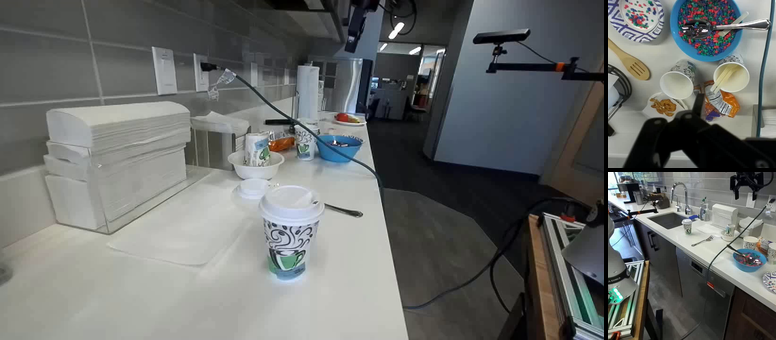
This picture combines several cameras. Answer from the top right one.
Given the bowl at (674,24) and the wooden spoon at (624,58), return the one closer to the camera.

the bowl

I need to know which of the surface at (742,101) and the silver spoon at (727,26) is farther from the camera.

the surface at (742,101)

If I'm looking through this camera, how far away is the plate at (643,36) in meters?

about 0.498 m

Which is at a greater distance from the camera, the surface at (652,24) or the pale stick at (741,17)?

the surface at (652,24)

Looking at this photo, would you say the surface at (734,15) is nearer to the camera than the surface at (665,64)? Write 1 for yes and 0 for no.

1

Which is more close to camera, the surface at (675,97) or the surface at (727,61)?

the surface at (727,61)

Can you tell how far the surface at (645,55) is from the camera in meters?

about 0.567 m

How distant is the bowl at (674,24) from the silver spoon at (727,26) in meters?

about 0.132 m

